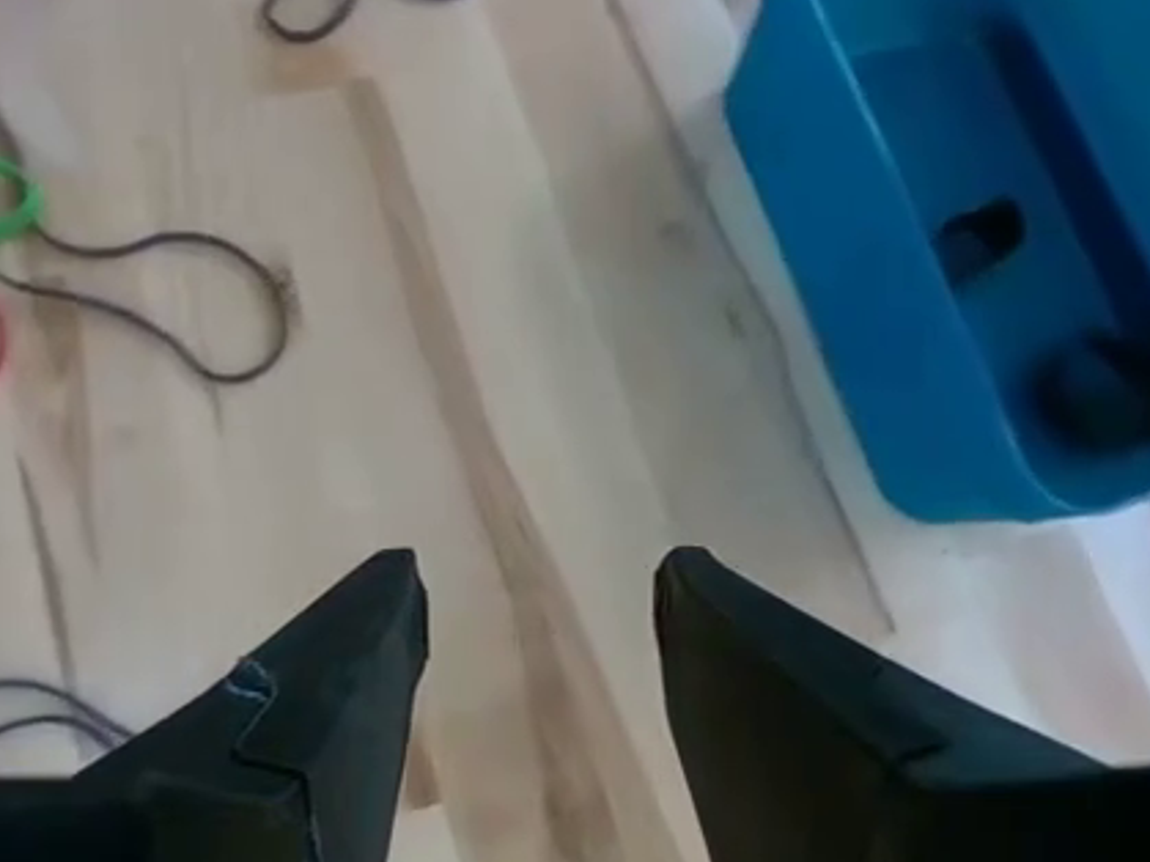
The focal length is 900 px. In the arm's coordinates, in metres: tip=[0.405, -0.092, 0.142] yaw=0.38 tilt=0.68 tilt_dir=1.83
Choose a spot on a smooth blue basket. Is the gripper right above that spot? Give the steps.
Smooth blue basket: pixel (961, 78)
Where the gripper would land: (453, 667)
Offset right in the image ≈ 0.184 m
Offset up in the image ≈ 0.210 m
Image right, in the arm's axes = (cos(yaw), sin(yaw)) = (cos(0.38), sin(0.38)) = (0.929, 0.371)
Image up, in the arm's axes = (-sin(yaw), cos(yaw)) = (-0.371, 0.929)
Move = offset right · image right + offset up · image up = 0.184 · (0.929, 0.371) + 0.210 · (-0.371, 0.929) = (0.093, 0.263) m
New position = tip + move = (0.405, -0.092) + (0.093, 0.263) = (0.498, 0.171) m
Distance to move = √(0.093² + 0.263²) = 0.279 m
Lined up (within 0.02 m)? 0.279 ≥ 0.02, so no
